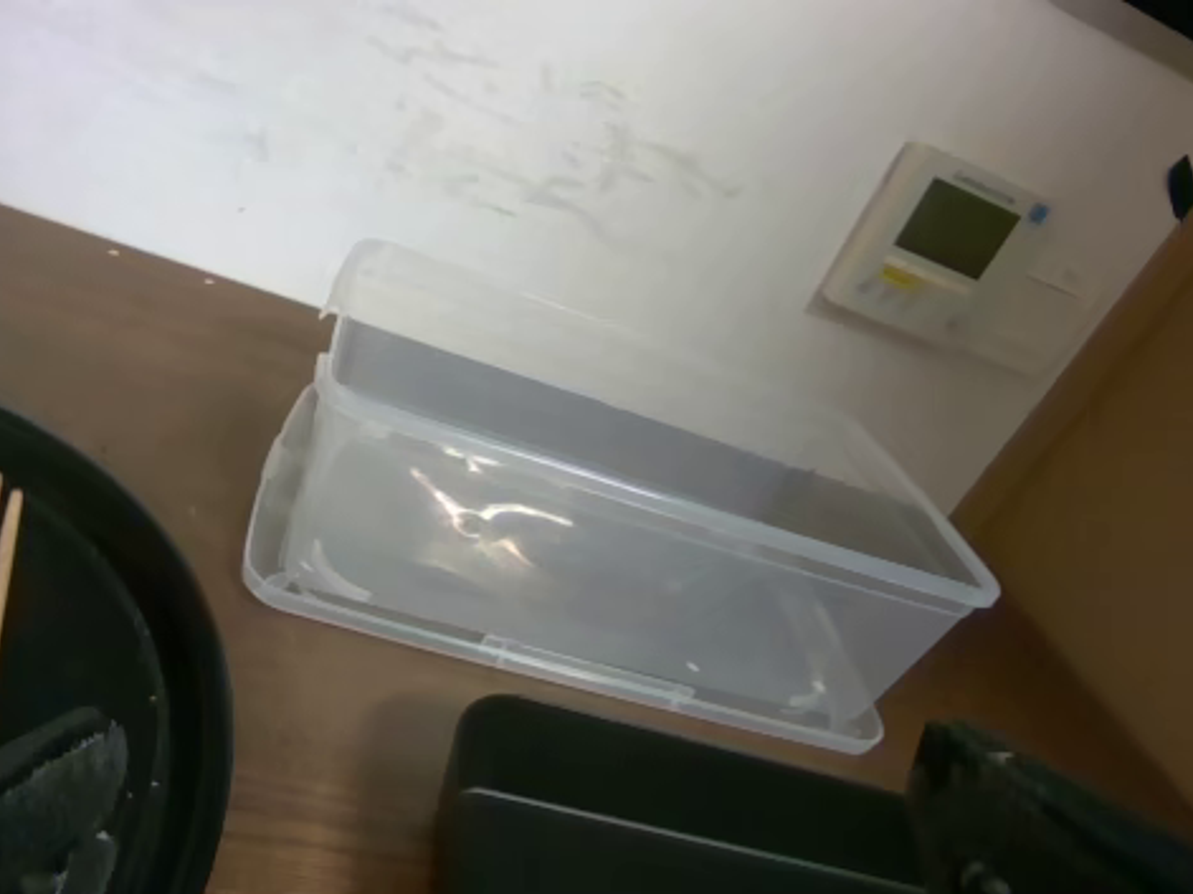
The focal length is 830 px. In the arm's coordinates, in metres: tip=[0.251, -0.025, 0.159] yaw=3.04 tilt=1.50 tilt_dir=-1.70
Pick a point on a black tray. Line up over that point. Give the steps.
Black tray: at (110, 647)
Going straight down, the gripper lands: below the image
Error right in the image ≈ -0.089 m
Error up in the image ≈ 0.151 m
Image right, in the arm's axes = (cos(yaw), sin(yaw)) = (cos(3.04), sin(3.04)) = (-0.995, 0.101)
Image up, in the arm's axes = (-sin(yaw), cos(yaw)) = (-0.101, -0.995)
Move = error right × image right + error up × image up = -0.089 × (-0.995, 0.101) + 0.151 × (-0.101, -0.995) = (0.073, -0.159) m
New position = tip + move = (0.251, -0.025) + (0.073, -0.159) = (0.324, -0.184) m
Distance to move = √(0.073² + (-0.159)²) = 0.175 m
Lined up to begin with (within 0.02 m)? 0.175 ≥ 0.02, so no
